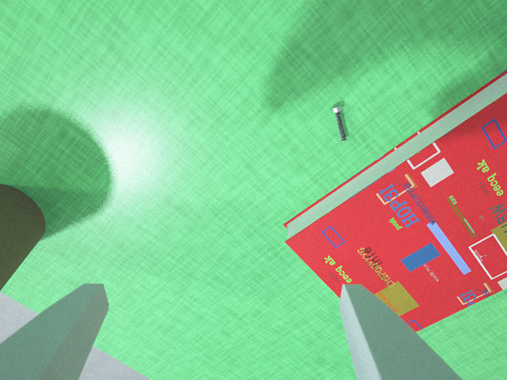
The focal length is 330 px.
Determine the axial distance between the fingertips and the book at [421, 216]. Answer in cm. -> 8.1 cm
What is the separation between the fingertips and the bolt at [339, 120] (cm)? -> 12.2 cm
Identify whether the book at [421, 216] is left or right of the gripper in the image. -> right
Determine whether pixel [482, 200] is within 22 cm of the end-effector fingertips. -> yes
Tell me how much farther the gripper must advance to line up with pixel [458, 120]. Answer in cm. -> 8.9 cm
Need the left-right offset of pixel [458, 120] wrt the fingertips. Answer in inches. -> 4.7 in to the right
